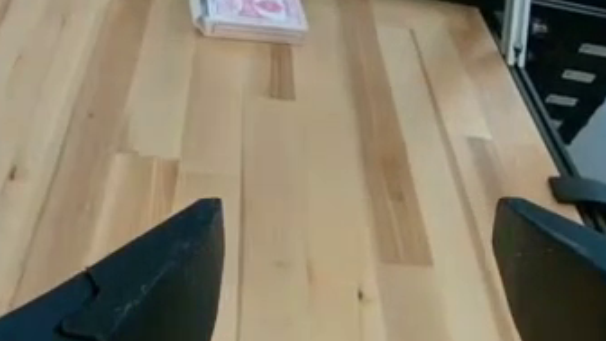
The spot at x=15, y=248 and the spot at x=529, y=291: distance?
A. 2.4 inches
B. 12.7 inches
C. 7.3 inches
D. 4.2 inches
B

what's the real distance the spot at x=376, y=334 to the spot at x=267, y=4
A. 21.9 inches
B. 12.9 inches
B

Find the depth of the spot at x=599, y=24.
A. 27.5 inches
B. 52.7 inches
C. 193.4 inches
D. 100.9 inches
A

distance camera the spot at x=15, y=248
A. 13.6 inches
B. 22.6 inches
A

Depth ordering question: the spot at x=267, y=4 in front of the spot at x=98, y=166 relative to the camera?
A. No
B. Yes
A

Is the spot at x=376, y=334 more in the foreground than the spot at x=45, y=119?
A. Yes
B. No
A

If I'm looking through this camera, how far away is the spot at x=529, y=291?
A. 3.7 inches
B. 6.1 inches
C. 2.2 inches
A

